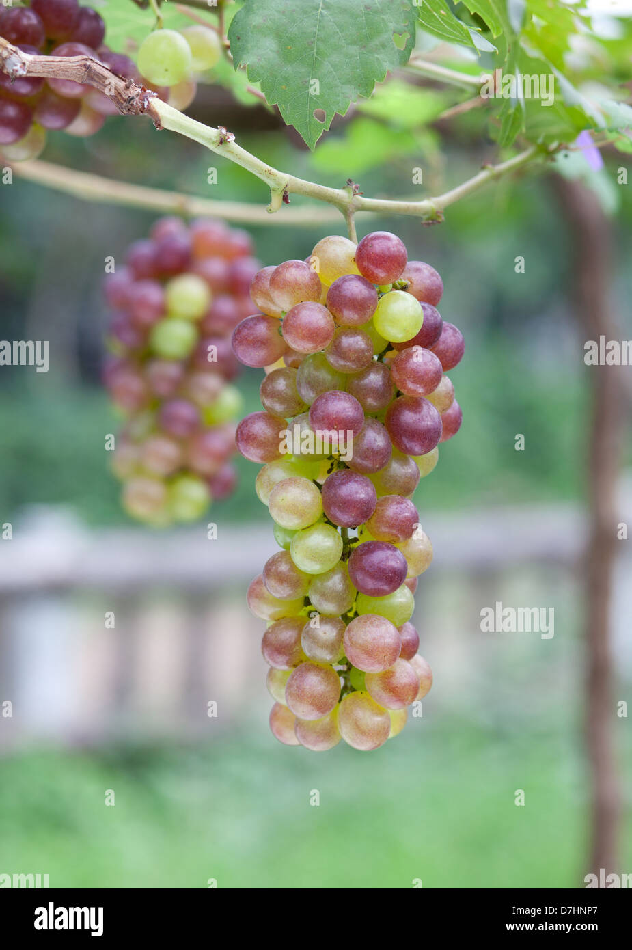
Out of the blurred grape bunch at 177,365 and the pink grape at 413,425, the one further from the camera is the blurred grape bunch.
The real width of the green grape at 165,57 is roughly 18 mm.
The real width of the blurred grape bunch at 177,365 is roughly 64 mm.
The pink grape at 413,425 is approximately 19 mm in width.
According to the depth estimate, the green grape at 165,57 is 440 mm from the camera.
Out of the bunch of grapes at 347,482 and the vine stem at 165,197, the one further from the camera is the vine stem.
